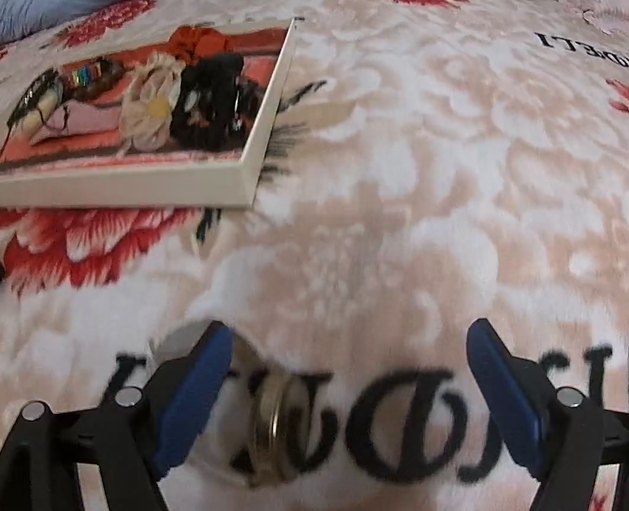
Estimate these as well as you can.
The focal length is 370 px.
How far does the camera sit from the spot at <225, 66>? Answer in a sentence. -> The depth is 22.7 centimeters.
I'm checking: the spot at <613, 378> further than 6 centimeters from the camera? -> yes
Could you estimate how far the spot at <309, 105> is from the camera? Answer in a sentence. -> The depth is 27.1 centimeters.
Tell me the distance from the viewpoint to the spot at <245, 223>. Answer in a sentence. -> The camera is 20.7 centimeters from the spot at <245, 223>.
